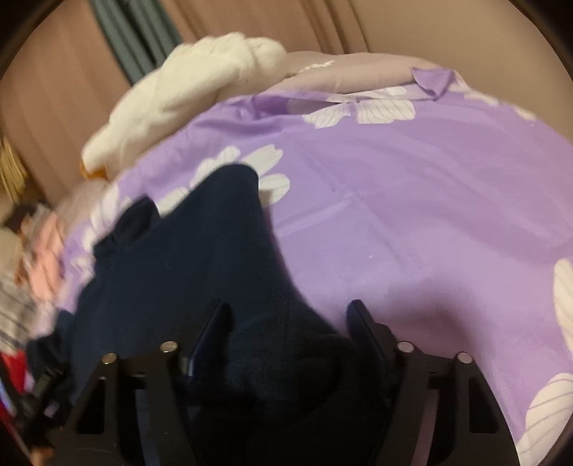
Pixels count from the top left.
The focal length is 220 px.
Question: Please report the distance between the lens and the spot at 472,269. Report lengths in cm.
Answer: 9.3

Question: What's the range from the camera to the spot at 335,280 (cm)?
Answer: 12.9

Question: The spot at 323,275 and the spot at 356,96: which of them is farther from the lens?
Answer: spot at 356,96

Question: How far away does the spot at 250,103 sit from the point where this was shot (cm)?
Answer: 30.6

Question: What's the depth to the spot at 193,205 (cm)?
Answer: 17.5

